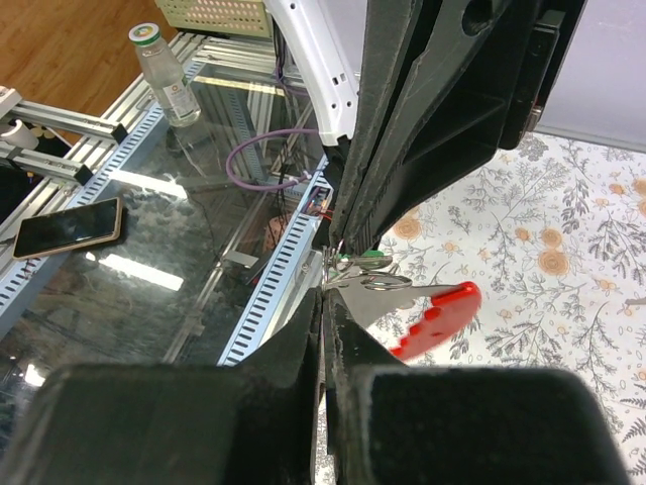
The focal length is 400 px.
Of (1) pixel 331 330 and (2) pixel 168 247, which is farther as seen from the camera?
(2) pixel 168 247

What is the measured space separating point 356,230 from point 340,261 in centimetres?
1.6

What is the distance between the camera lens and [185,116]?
0.712 meters

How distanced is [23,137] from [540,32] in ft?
2.926

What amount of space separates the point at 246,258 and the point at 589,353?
1.509 feet

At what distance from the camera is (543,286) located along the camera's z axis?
0.518 m

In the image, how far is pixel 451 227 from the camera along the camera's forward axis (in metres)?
0.575

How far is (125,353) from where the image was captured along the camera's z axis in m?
0.518

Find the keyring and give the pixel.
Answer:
(383,284)

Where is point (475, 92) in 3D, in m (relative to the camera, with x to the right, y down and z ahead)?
(0.055, -0.057, 0.144)

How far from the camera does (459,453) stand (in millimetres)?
30

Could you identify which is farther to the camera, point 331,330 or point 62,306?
point 62,306

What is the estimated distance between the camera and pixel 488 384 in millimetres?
33

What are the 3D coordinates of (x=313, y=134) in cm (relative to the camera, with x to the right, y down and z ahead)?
(-2.3, -19.7, 69.6)

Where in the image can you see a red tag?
(444, 314)

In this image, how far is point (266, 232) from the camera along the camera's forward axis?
59.7 centimetres

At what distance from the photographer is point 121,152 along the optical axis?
71.4 centimetres

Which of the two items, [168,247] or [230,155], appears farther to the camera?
[230,155]

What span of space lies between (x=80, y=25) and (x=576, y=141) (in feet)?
6.085
